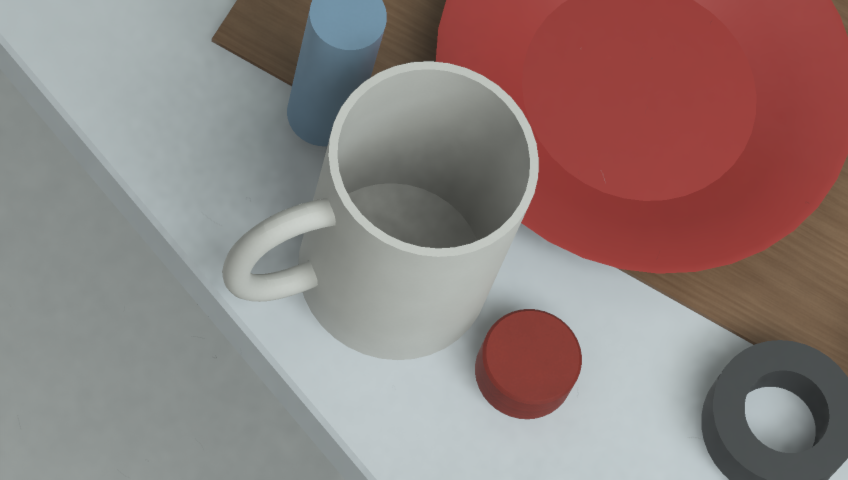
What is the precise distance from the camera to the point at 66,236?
196.9 centimetres

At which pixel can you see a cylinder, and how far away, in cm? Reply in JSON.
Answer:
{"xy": [528, 364], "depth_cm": 103.7}

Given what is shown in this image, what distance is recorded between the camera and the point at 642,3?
1.114 metres

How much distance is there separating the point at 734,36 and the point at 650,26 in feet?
0.111

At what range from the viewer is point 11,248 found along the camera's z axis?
1.960 meters

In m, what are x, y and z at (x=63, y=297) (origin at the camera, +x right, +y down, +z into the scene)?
(-0.248, 0.040, 1.952)

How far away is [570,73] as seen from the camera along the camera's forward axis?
1.098 metres

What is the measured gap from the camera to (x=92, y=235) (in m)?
1.972

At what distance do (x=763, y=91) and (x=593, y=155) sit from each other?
0.245 ft

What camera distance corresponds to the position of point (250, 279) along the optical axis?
100.3cm

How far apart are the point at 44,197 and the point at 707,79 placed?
94.9 cm

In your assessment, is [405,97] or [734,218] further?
[734,218]

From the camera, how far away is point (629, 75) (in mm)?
1102

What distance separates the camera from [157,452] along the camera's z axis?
192.1cm

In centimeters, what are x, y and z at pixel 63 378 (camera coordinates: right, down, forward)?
(-24.6, 9.4, 193.1)

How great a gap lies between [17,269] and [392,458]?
95.8 centimetres

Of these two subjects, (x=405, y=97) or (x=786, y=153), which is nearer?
(x=405, y=97)
